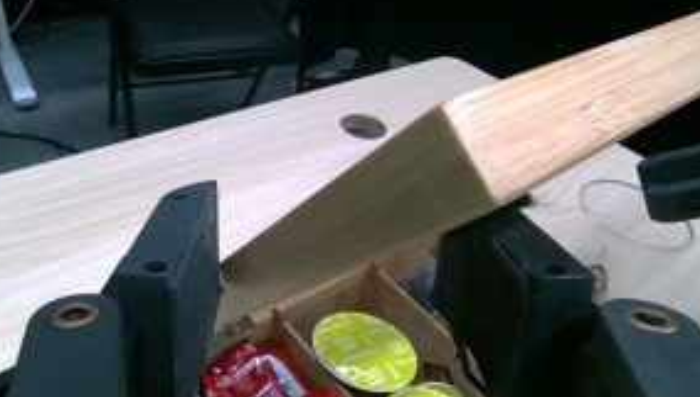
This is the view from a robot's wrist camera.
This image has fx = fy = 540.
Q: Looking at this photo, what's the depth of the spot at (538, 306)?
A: 7.6 cm.
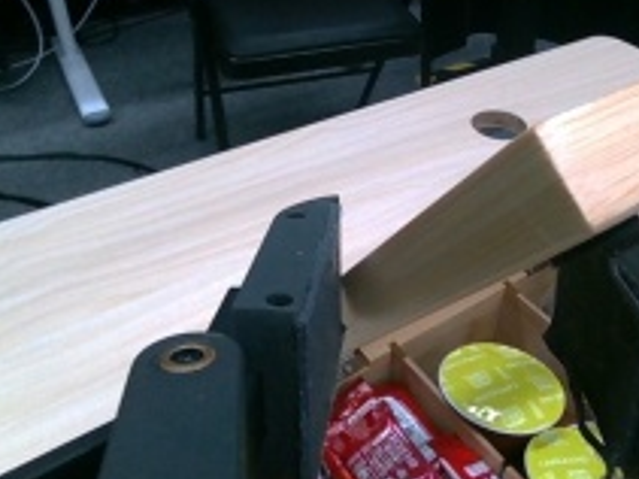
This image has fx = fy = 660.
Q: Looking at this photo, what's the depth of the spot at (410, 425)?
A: 25.2 cm.
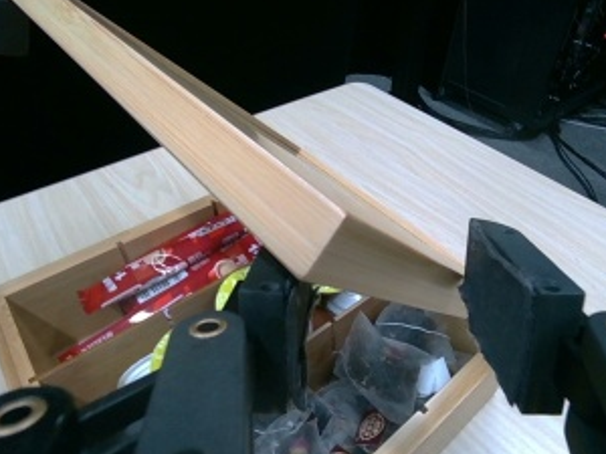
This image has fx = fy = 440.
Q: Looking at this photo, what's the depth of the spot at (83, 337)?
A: 32.6 cm.
